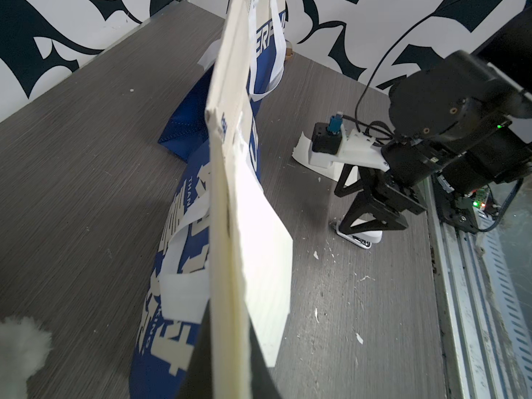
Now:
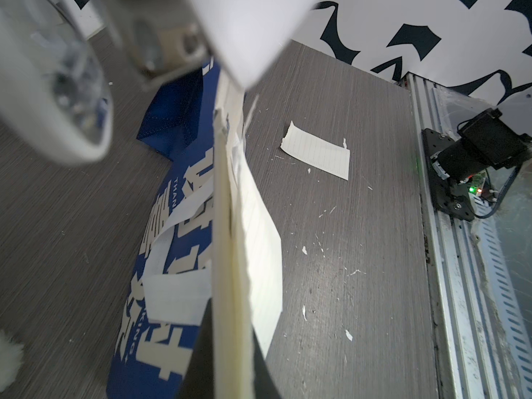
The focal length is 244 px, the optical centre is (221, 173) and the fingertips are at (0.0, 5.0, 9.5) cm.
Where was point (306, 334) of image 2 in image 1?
[318, 335]
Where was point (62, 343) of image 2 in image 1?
[86, 333]
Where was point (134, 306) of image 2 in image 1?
[151, 301]
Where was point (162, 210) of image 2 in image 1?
[178, 209]
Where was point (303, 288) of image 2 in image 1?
[315, 292]
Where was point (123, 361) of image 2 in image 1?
[140, 354]
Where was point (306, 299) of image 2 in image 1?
[317, 302]
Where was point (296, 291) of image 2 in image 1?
[308, 293]
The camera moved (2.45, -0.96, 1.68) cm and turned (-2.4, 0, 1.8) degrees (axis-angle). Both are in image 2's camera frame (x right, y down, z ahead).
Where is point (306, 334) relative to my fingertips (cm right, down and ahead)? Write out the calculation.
Same point in image 1: (318, 335)
Lens distortion: small
Without the rotation = (318, 335) rotated by (2.4, 0, -1.8) degrees = (320, 318)
Parallax in y = 318 - 334 = -16 px
Pixels from centre = 318 - 173 = 145 px
Depth = (focal length · move down - pixels from centre · move ahead) / parallax = (244 · (-0.96) - 145 · 1.68) / (-16) = (-234.24 - 243.6) / (-16) = -477.84 / (-16) = 29.9 cm
Right of the camera ≈ 10.4 cm
Down from the camera ≈ 18.4 cm
Offset = (right, down, depth) - fingertips = (10.4, 18.4, 29.9) - (0.0, 5.0, 9.5) = (10.4, 13.4, 20.4) cm
Would the fingertips close on that exact spot? no
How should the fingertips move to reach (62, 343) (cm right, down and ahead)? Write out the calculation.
Same point in image 1: (86, 333)
Lens distortion: small
Without the rotation = (86, 333) rotated by (2.4, 0, -1.8) degrees = (94, 323)
Parallax in x = 94 - 62 = 32 px
Pixels from centre = 94 - 221 = -127 px
Depth = (focal length · move right - pixels from centre · move ahead) / parallax = (244 · 2.45 - (-127) · 1.68) / 32 = (597.8 - (-213.36)) / 32 = 811.16 / 32 = 25.3 cm
Right of the camera ≈ -16.6 cm
Down from the camera ≈ 16.5 cm
Offset = (right, down, depth) - fingertips = (-16.6, 16.5, 25.3) - (0.0, 5.0, 9.5) = (-16.6, 11.5, 15.8) cm
Would the fingertips close on that exact spot? no
